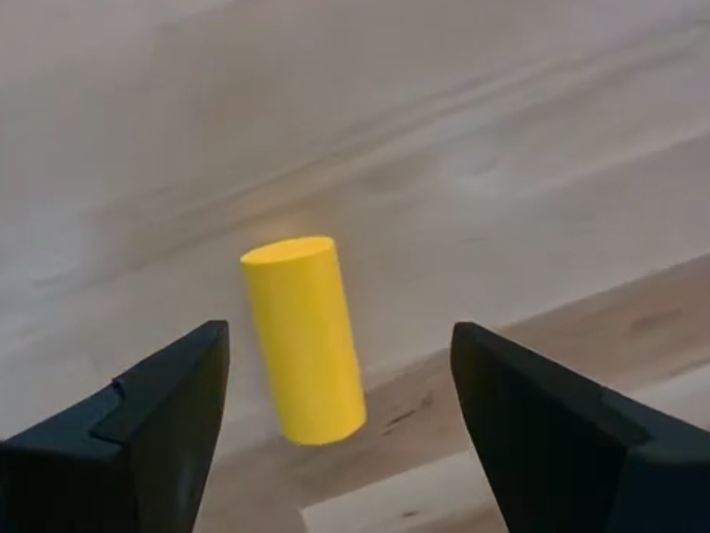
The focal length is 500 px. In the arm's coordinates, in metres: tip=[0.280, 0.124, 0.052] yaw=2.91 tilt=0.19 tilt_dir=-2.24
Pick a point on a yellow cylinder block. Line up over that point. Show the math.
Yellow cylinder block: at (304, 341)
Where the gripper would land: (327, 301)
Offset right in the image ≈ -0.007 m
Offset up in the image ≈ -0.012 m
Image right, in the arm's axes = (cos(yaw), sin(yaw)) = (cos(2.91), sin(2.91)) = (-0.973, 0.230)
Image up, in the arm's axes = (-sin(yaw), cos(yaw)) = (-0.230, -0.973)
Move = offset right × image right + offset up × image up = -0.007 × (-0.973, 0.230) + (-0.012) × (-0.230, -0.973) = (0.010, 0.010) m
Target = tip + move = (0.280, 0.124) + (0.010, 0.010) = (0.290, 0.134) m
Distance to move = √(0.010² + 0.010²) = 0.014 m
Lined up before moving (within 0.02 m)? 0.014 < 0.02, so yes
